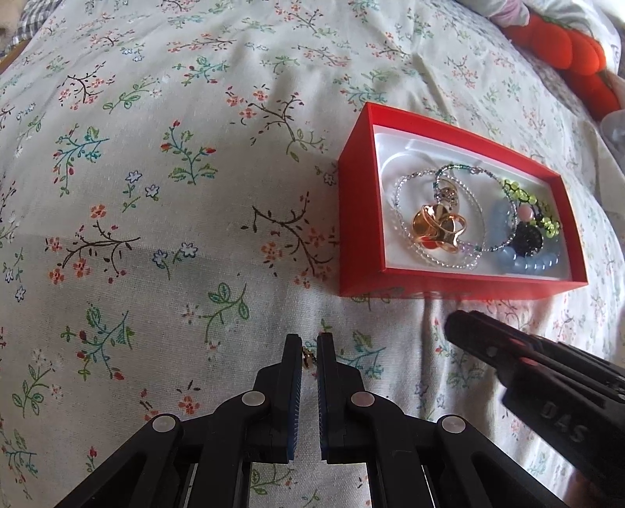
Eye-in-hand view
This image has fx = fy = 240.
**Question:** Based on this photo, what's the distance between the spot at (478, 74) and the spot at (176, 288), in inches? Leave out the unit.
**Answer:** 17.1

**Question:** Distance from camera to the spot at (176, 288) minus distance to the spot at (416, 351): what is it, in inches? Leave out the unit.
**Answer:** -1.0

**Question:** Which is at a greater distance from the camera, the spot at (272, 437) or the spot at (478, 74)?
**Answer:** spot at (478, 74)

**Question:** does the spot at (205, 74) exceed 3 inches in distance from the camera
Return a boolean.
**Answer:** true

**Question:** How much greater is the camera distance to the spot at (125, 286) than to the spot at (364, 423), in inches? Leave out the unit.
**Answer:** 2.1

